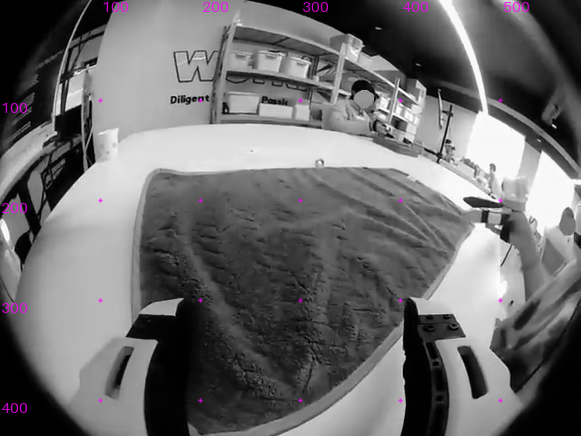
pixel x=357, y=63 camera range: 209 centimetres
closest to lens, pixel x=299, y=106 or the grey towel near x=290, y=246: the grey towel near x=290, y=246
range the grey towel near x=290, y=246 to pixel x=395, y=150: 124 centimetres
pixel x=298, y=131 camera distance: 89 centimetres
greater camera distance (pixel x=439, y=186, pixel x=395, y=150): pixel x=395, y=150
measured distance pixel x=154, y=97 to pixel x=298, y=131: 213 centimetres
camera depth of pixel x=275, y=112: 220 centimetres
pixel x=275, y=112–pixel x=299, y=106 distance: 39 centimetres
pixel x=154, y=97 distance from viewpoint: 153 centimetres
